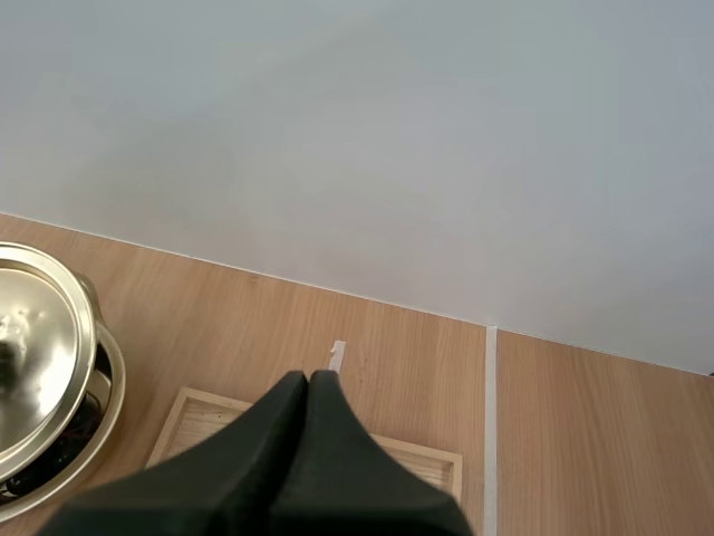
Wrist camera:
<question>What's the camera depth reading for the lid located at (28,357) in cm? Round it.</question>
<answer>30</answer>
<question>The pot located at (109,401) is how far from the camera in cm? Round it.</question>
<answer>33</answer>
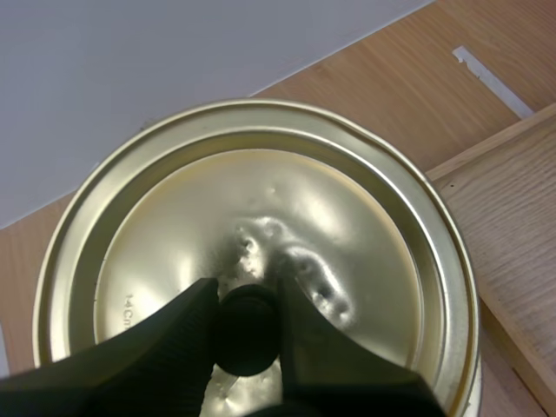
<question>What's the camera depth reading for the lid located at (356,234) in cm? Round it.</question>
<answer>14</answer>
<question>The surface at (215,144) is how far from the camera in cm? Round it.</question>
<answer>14</answer>
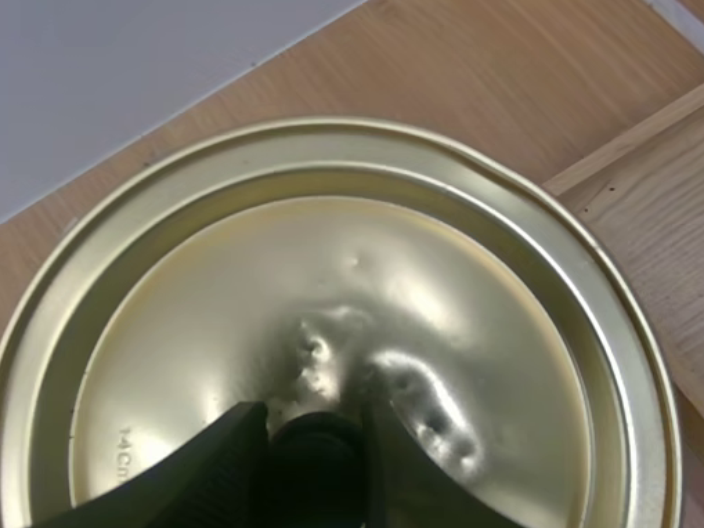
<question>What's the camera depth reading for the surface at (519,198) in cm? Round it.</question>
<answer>13</answer>
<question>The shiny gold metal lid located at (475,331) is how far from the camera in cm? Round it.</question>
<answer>14</answer>
